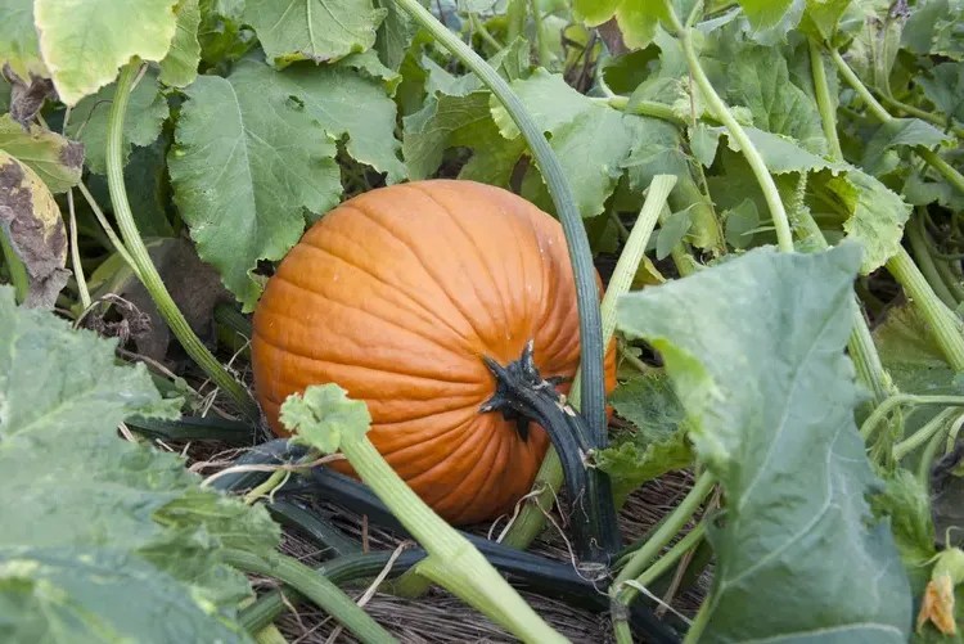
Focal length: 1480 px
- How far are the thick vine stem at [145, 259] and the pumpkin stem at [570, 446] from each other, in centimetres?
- 40.4 centimetres
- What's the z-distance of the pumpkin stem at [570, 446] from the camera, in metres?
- 1.195 metres
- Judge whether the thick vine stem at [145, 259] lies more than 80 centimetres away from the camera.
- yes
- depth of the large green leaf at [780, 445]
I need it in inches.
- 37.3 inches
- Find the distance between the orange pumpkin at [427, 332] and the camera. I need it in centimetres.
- 124.5 centimetres
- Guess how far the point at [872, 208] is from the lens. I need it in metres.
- 1.342 metres
